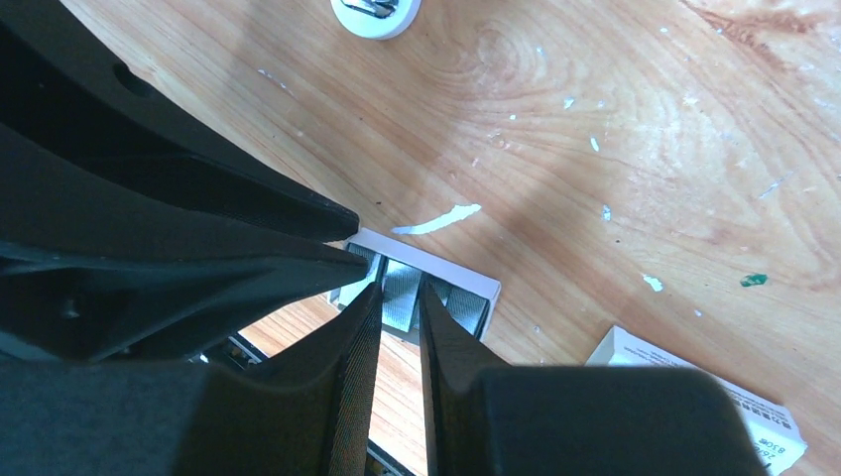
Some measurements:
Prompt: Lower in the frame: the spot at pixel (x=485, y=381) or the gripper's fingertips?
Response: the spot at pixel (x=485, y=381)

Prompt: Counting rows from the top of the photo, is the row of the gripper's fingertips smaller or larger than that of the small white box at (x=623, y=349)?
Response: smaller

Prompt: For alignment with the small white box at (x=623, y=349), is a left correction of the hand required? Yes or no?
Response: no

